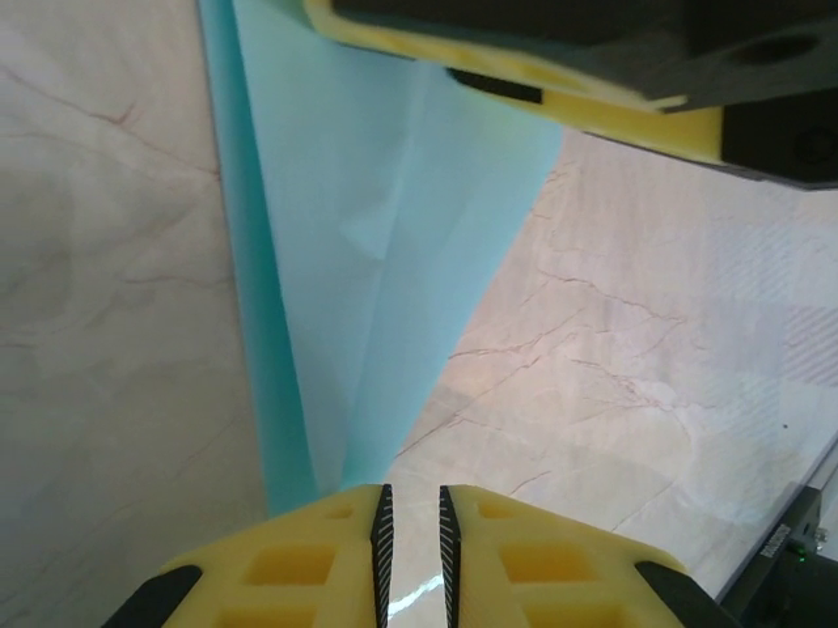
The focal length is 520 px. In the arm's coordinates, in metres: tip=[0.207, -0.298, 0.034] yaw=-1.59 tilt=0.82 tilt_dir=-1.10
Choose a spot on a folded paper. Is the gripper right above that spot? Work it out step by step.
Folded paper: pixel (381, 262)
Going straight down, the gripper lands at: (359, 481)
Offset right in the image ≈ 0.006 m
Offset up in the image ≈ 0.044 m
Image right, in the arm's axes = (cos(yaw), sin(yaw)) = (cos(-1.59), sin(-1.59)) = (-0.019, -1.000)
Image up, in the arm's axes = (-sin(yaw), cos(yaw)) = (1.000, -0.019)
Move = offset right × image right + offset up × image up = 0.006 × (-0.019, -1.000) + 0.044 × (1.000, -0.019) = (0.044, -0.007) m
Target = tip + move = (0.207, -0.298) + (0.044, -0.007) = (0.251, -0.305) m
Distance to move = √(0.044² + (-0.007)²) = 0.045 m
Lined up (within 0.02 m)? 0.045 ≥ 0.02, so no
